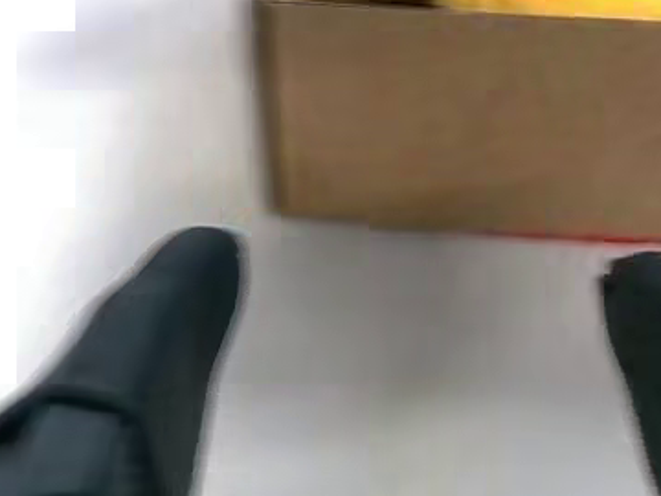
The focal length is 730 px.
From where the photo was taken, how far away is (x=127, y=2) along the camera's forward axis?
0.743 feet

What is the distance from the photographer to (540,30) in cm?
11.9

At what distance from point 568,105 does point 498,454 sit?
66 millimetres

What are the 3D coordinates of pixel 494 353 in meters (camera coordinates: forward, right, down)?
(0.144, 0.033, 0.021)

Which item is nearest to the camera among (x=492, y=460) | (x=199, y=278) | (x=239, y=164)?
(x=199, y=278)

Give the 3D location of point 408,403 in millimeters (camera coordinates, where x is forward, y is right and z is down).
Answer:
(139, 15, 30)

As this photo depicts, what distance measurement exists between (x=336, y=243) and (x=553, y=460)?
2.52 inches

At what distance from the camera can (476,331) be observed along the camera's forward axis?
147 millimetres

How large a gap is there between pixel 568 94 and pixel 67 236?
0.12m

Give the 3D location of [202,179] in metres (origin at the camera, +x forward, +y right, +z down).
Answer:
(0.179, -0.031, -0.017)

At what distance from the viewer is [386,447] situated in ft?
0.44

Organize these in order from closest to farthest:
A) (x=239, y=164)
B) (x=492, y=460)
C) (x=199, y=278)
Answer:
(x=199, y=278)
(x=492, y=460)
(x=239, y=164)

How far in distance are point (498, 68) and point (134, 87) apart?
0.11 metres

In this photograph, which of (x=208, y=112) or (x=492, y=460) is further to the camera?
(x=208, y=112)

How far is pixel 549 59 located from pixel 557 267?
1.96 inches

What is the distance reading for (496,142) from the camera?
139mm

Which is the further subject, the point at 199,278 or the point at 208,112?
the point at 208,112

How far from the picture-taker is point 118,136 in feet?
0.63

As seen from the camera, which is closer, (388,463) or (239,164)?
(388,463)

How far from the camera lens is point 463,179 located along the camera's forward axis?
0.488 ft

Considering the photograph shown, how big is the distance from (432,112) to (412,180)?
0.02m

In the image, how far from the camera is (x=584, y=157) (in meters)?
0.14

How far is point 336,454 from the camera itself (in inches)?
5.30
